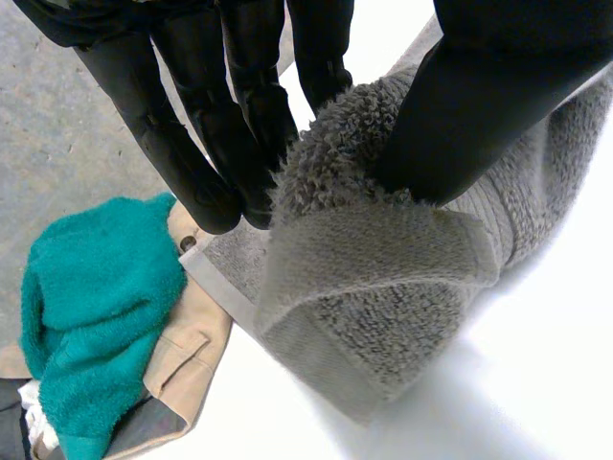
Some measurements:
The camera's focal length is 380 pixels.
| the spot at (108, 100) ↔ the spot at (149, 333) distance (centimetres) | 40.7 |
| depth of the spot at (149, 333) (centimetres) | 30.7 |
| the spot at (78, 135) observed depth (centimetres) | 54.1 |
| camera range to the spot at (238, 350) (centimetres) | 28.6 |
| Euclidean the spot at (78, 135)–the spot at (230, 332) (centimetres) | 42.4 |
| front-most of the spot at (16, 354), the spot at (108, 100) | spot at (16, 354) |
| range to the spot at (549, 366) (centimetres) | 16.5 |
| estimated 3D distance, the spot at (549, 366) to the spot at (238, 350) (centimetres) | 20.2 |
